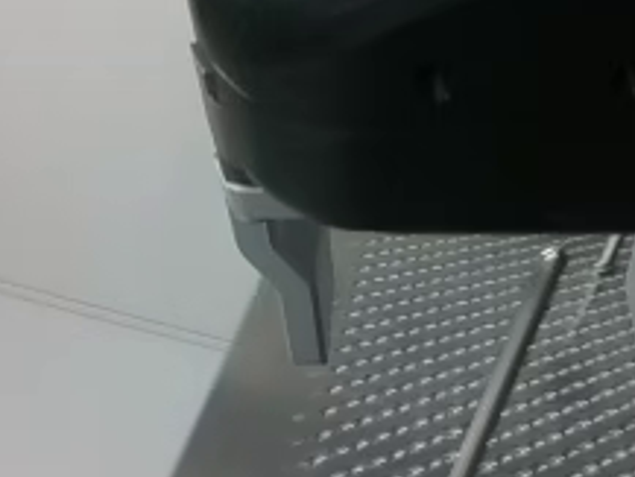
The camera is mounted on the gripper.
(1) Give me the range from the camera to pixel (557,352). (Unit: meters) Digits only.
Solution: 0.58
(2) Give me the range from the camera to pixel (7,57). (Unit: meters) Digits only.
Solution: 1.38
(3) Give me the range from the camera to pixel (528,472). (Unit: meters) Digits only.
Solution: 0.47
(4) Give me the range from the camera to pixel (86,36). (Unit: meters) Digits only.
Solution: 1.34
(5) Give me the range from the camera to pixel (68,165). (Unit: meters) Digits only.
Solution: 1.45
